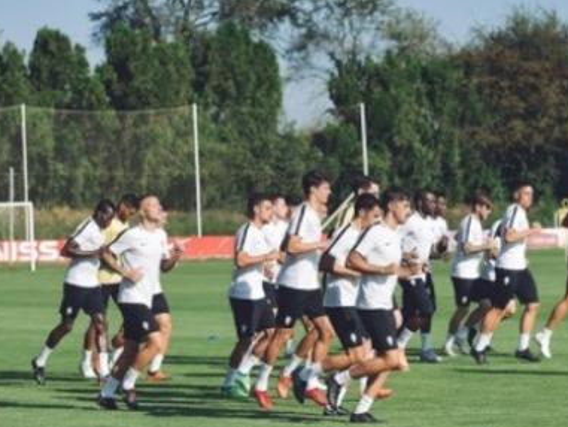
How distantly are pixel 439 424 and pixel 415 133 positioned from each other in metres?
61.8

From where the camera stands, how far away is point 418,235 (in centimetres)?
2289

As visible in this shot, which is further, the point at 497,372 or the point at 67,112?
the point at 67,112

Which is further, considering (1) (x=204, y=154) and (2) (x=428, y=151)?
(2) (x=428, y=151)

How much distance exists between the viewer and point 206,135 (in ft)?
220

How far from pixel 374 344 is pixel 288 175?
52.2m

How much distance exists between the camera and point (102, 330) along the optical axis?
836 inches

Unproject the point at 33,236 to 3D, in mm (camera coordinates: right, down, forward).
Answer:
(-8853, 816, 60768)

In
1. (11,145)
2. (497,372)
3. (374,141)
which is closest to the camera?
(497,372)

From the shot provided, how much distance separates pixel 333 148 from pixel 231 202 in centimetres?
856

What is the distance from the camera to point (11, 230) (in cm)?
6018

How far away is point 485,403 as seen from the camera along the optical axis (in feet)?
57.5

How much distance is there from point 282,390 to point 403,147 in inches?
2278

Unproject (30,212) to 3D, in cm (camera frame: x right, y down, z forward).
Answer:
(-887, -3, 6020)

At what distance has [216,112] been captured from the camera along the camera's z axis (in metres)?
74.1

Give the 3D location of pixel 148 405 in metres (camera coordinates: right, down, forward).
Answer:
(-1.45, 2.05, 18.35)

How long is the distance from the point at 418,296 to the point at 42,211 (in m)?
40.4

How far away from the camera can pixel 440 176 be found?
254ft

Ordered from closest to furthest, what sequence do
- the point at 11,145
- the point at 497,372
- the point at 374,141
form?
the point at 497,372
the point at 11,145
the point at 374,141

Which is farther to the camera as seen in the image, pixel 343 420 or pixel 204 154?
pixel 204 154

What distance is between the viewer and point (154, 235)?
18393mm

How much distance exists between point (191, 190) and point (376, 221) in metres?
48.5

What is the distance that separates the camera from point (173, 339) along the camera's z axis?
90.1ft
